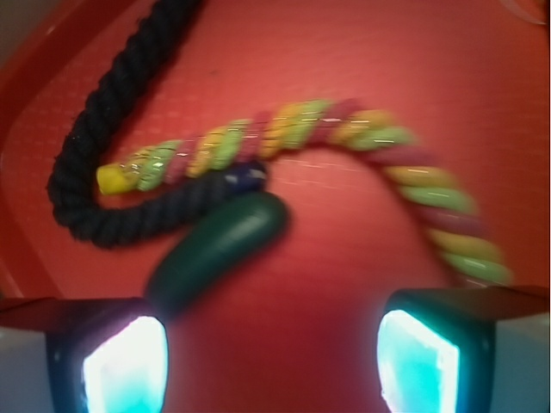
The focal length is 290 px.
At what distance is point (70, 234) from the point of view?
0.139 m

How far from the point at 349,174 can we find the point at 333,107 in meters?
0.029

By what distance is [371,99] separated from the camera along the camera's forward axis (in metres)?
0.119

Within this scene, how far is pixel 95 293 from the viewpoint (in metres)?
0.137

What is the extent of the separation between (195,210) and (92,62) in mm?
98

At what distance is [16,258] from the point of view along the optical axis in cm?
13.3

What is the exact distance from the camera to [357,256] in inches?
4.74

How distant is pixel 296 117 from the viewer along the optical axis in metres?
0.111

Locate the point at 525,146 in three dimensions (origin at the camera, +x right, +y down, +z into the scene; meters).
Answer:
(0.113, -0.027, 0.111)

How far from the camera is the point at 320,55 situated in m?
0.121

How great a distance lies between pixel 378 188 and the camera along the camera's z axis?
0.120 meters

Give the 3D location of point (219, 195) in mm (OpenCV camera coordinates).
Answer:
(-17, -6, 115)

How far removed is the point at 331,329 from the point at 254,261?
0.044 m

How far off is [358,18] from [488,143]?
78 mm

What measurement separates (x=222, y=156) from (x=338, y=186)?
5.1 centimetres

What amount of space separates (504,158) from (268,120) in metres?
0.101

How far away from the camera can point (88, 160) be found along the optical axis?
129 millimetres

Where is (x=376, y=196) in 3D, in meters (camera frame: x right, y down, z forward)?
(0.049, -0.006, 0.120)
